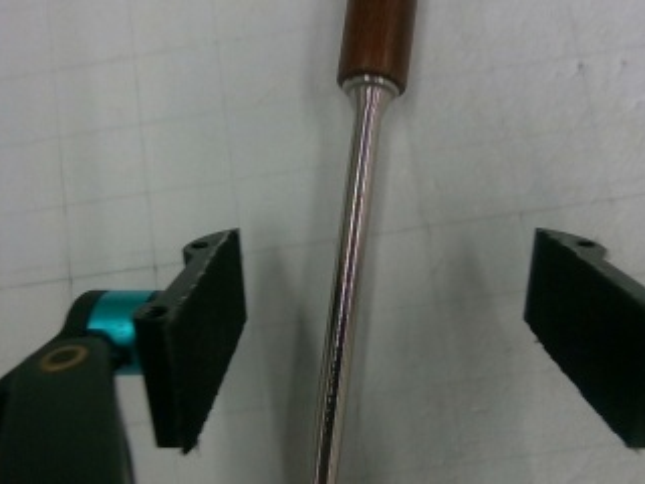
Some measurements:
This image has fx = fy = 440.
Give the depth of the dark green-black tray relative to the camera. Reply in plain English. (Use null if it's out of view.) null
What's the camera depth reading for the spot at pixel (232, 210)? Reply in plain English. The spot at pixel (232, 210) sits 0.12 m from the camera.
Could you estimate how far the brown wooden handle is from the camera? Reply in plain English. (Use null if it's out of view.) The range from the camera to the brown wooden handle is 0.11 m.
